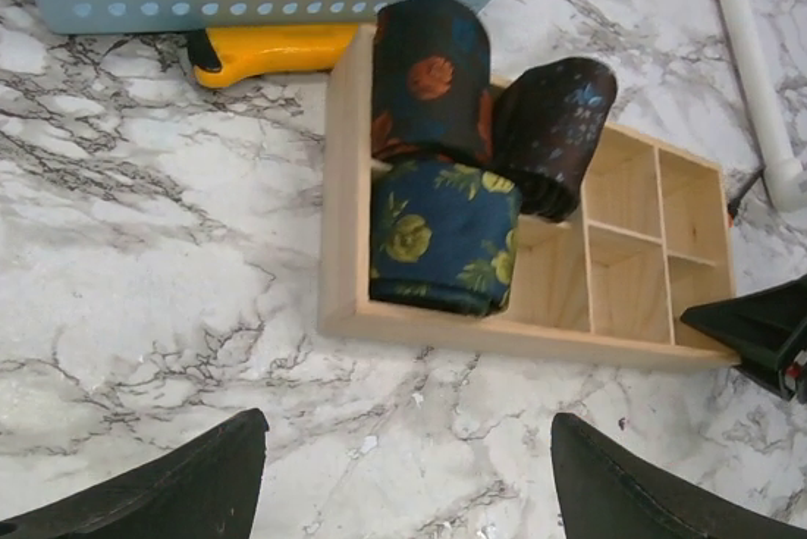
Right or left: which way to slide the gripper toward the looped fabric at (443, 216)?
right
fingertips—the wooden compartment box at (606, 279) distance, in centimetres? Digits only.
31.9
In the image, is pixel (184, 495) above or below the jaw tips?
below
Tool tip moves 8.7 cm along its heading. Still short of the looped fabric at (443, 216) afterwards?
yes
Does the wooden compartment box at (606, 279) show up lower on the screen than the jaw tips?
no
